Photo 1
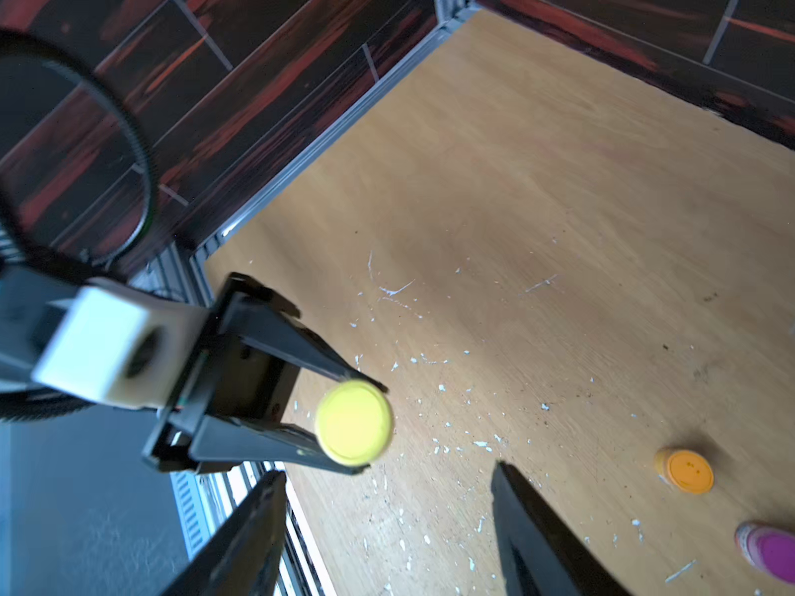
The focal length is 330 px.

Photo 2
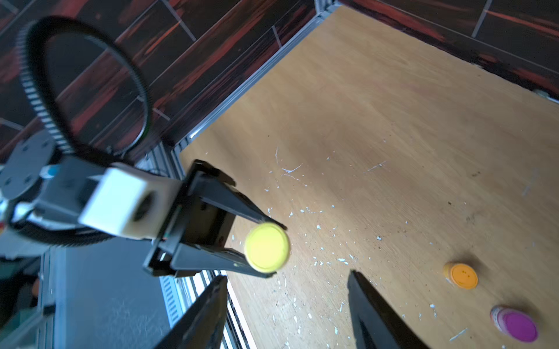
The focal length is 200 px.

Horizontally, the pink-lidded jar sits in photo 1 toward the right.
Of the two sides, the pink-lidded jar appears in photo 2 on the right.
